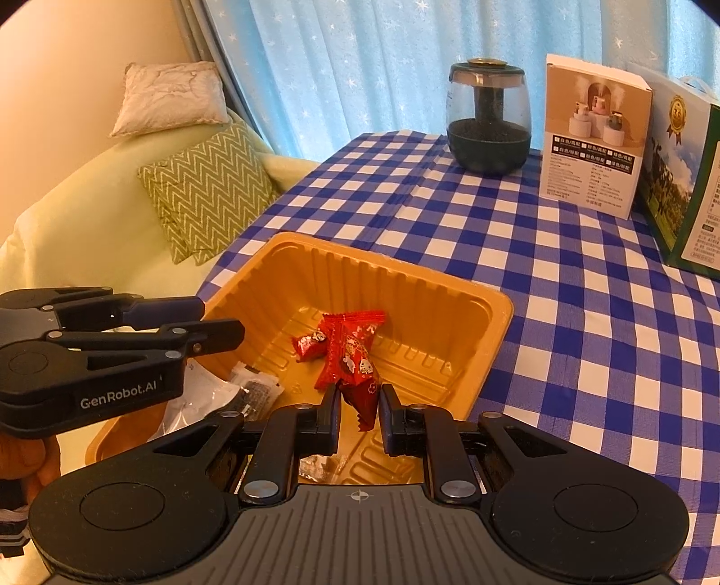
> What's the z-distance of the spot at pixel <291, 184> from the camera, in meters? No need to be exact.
1.05 meters.
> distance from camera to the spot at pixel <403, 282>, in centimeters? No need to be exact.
24 centimeters.
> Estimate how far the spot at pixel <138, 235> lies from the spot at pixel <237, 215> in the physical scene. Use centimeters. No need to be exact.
38 centimeters.
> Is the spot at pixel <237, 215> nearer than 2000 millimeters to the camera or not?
Yep.
